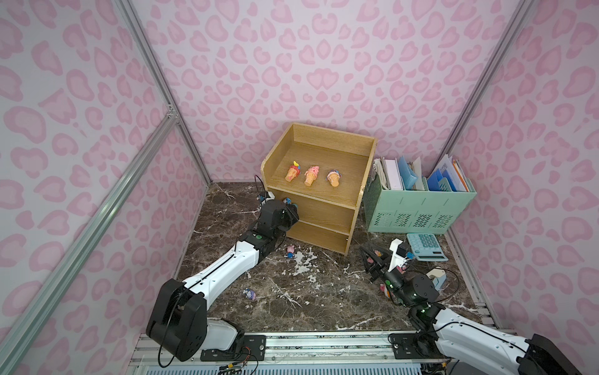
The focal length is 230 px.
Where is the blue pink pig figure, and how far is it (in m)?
(290, 249), 0.953 m
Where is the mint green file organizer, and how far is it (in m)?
(387, 210), 0.909 m
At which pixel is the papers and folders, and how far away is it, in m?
(397, 173), 0.881 m
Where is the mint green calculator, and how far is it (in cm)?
(426, 247), 96.2 cm
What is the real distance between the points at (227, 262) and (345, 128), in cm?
78.9
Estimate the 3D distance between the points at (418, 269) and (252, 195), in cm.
82.4
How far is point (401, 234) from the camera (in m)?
1.020
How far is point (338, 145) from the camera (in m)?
0.866
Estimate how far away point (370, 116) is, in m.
1.010
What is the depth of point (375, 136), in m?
1.081
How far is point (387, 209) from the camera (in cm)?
90.6
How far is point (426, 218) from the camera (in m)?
0.934
